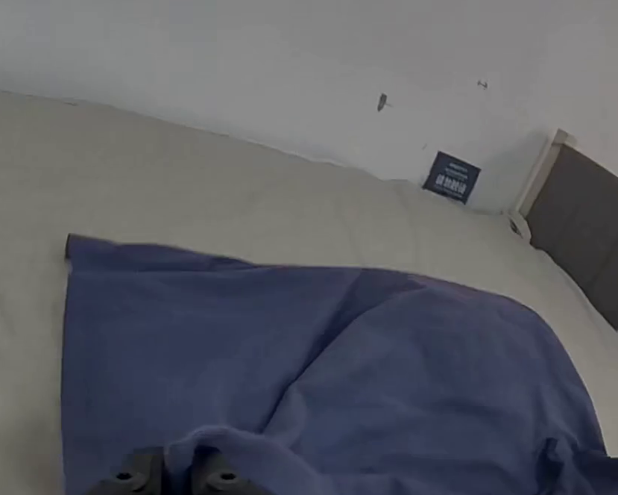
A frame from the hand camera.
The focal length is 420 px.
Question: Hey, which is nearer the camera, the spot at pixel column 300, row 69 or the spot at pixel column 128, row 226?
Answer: the spot at pixel column 128, row 226

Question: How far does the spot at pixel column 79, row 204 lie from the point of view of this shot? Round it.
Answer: 0.41 m

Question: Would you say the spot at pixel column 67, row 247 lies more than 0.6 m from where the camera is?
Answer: nope

